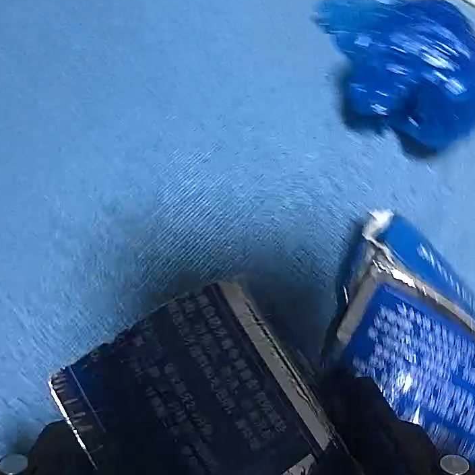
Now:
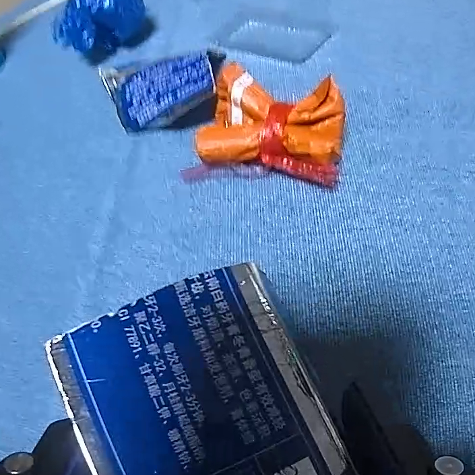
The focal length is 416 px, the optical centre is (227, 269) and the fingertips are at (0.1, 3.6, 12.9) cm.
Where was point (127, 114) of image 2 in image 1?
[356, 363]
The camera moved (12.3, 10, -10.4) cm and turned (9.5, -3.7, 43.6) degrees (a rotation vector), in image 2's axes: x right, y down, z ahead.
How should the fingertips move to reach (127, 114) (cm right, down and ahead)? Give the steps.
Match in image 1: (356, 363)
Lens distortion: noticeable, but triangulation still works here
Corrected for the turn = (356, 363) rotated by (-9.5, 3.7, -43.6) degrees = (445, 301)
Parallax in x = 445 − 127 = 318 px
Pixels from centre = 445 − 227 = 218 px
Depth = (focal length × move right − pixels from centre × move ahead) / parallax = (416 × 12.3 − 218 × (-10.4)) / 318 = (5116.8 − (-2267.2)) / 318 = 7384 / 318 = 23.2 cm
Right of the camera ≈ -6.1 cm
Down from the camera ≈ -9.3 cm
From the fingertips = (right, down, depth) − fingertips = (-6.1, -9.3, 23.2) − (0.1, 3.6, 12.9) = (-6.2, -12.9, 10.3) cm
Would the fingertips close on that exact spot? no
